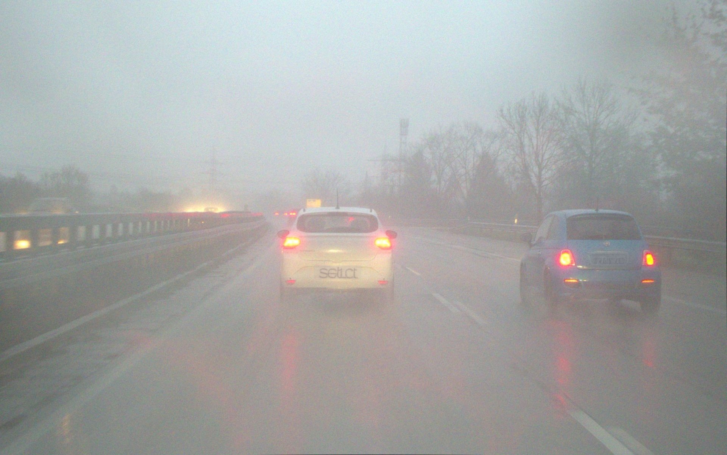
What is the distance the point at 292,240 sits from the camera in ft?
59.9

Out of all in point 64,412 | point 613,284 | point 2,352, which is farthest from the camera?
point 613,284

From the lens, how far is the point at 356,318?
18.1m

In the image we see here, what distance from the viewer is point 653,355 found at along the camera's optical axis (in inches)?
680

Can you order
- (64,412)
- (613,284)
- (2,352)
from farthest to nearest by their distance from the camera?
(613,284) → (2,352) → (64,412)

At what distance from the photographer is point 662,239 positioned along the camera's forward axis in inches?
684

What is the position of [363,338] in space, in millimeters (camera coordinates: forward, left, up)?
(18148, -31, -1604)

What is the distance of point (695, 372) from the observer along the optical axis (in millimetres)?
17238

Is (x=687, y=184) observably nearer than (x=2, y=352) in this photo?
No

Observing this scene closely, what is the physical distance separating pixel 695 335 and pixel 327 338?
5.00 m

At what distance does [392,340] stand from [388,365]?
1.15ft

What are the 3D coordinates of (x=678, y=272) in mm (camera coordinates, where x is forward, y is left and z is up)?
(17424, -4260, -653)

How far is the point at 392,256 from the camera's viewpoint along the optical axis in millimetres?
18201

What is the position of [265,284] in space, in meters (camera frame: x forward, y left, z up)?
(18.13, 1.34, -0.86)

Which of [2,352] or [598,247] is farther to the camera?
[598,247]

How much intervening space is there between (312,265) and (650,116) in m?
5.03

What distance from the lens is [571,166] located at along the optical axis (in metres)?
17.5

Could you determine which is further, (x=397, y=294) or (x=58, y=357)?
(x=397, y=294)

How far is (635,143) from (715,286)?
2159 mm

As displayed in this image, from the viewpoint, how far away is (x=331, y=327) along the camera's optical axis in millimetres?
18101

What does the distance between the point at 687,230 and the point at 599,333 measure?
1.81 metres

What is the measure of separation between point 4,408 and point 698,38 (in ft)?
114

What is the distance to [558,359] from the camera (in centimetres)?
1742
